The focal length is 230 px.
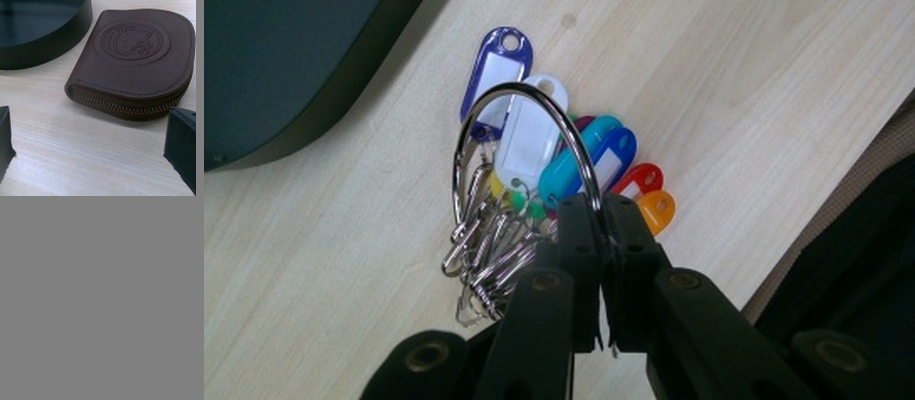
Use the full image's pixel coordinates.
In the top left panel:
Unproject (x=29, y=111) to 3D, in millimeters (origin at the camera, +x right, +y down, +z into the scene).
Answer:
(-58, 11, 192)

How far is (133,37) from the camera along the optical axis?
19.7 cm

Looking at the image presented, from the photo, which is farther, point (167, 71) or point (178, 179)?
point (167, 71)

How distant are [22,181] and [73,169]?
0.037m

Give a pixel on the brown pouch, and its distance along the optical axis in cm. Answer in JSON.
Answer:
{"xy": [135, 62], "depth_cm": 17.9}

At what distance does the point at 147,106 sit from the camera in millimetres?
163

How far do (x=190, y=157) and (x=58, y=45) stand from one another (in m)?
0.169

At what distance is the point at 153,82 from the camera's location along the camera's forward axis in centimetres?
16.6

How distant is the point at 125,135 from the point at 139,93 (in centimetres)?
3.3

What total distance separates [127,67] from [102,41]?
1.45 inches

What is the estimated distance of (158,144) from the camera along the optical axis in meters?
0.166

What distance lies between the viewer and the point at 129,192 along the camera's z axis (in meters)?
0.147

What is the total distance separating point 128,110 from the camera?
16.8 cm

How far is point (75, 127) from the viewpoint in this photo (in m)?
0.179

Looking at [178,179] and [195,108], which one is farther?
[195,108]

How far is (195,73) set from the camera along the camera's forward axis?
0.204 meters

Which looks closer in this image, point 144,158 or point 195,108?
point 144,158

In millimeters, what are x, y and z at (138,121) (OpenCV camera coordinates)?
(29, 17, 177)
